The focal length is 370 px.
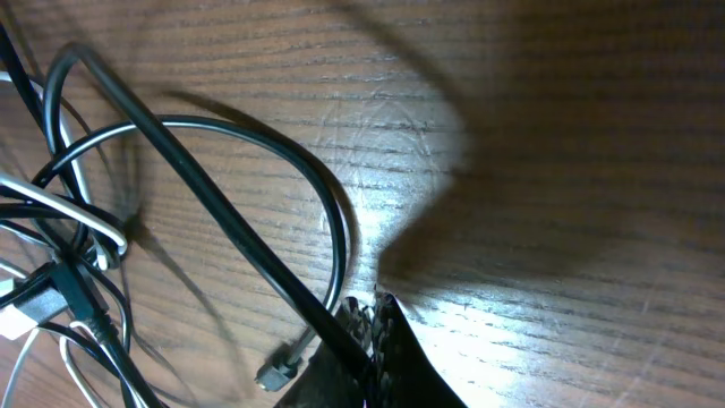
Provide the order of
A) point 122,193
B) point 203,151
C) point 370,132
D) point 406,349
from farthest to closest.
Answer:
point 122,193 → point 203,151 → point 370,132 → point 406,349

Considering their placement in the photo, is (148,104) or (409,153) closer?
(409,153)

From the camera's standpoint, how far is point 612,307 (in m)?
0.083

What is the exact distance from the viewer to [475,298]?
0.095 meters

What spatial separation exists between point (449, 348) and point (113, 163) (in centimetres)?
12.7

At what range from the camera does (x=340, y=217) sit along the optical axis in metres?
0.100

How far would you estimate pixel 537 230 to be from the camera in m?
0.083

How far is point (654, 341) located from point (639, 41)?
0.065m

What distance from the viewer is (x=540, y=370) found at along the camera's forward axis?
9.5 cm

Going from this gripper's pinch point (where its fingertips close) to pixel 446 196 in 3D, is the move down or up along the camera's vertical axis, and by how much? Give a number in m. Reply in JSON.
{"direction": "up", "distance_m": 0.036}

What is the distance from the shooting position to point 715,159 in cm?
6.6

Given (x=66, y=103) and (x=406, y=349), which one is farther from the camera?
(x=66, y=103)

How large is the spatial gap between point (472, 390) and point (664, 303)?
54mm

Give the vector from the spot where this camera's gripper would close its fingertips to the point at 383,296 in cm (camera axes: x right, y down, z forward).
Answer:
(0.7, -0.9, 0.7)

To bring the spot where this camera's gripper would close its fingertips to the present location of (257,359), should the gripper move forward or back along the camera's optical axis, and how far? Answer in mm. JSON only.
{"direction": "forward", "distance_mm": 45}

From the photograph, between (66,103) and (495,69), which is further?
(66,103)

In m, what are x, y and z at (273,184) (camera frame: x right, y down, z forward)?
(-0.025, -0.005, 0.106)

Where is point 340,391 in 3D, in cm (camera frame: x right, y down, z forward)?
(-0.3, 3.1, 6.0)

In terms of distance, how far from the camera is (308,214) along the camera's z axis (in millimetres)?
105

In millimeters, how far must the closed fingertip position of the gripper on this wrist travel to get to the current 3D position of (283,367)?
55

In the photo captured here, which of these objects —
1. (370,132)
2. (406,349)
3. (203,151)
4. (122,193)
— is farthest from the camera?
(122,193)

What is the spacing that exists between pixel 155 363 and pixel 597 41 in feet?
0.666

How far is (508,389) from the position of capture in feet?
0.333

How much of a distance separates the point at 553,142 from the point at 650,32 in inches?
0.92

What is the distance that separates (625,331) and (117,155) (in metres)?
0.158

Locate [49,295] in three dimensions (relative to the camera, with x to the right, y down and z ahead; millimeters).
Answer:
(-123, 37, 144)

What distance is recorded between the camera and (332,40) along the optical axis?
3.31 inches
